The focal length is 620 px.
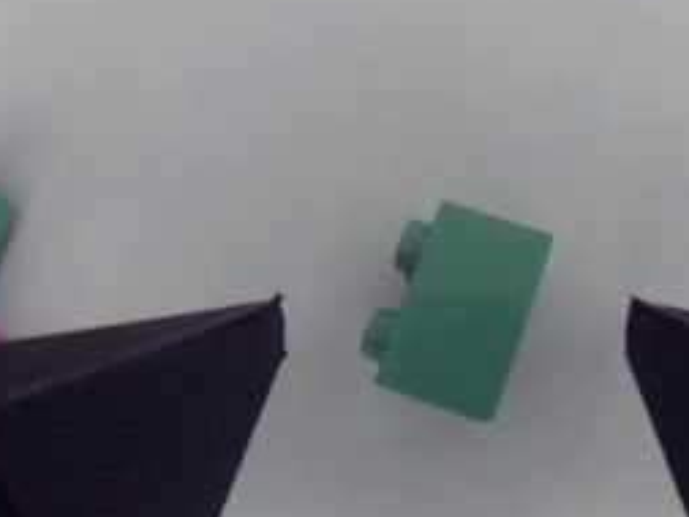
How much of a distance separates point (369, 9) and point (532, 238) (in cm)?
7.7

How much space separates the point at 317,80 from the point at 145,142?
4.5 centimetres

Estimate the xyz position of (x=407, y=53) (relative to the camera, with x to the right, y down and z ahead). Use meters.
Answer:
(0.014, -0.047, 0.137)

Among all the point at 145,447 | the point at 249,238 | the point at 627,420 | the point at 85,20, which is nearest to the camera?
the point at 145,447

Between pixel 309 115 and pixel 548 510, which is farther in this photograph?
pixel 309 115

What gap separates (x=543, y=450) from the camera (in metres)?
0.12

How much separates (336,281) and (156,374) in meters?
0.06

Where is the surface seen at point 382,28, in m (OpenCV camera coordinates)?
(0.008, -0.054, 0.139)

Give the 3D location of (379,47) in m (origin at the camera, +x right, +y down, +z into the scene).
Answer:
(0.007, -0.049, 0.138)

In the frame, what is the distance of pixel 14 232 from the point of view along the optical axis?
0.15m

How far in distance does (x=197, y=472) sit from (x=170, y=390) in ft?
0.05

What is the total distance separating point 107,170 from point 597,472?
0.13m

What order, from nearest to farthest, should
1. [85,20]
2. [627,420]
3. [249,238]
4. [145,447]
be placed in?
[145,447]
[627,420]
[249,238]
[85,20]

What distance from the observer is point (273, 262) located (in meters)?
0.13

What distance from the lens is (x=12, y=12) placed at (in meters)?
0.17

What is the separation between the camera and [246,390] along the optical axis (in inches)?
3.88

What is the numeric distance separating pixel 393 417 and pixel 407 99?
2.73 inches

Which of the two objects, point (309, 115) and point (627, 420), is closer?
point (627, 420)

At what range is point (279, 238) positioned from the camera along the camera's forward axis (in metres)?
0.14

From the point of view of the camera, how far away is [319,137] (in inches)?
5.41

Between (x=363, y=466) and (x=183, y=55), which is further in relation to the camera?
(x=183, y=55)

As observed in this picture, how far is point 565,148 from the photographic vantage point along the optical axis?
4.97 inches

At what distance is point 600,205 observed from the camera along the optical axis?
0.403 ft
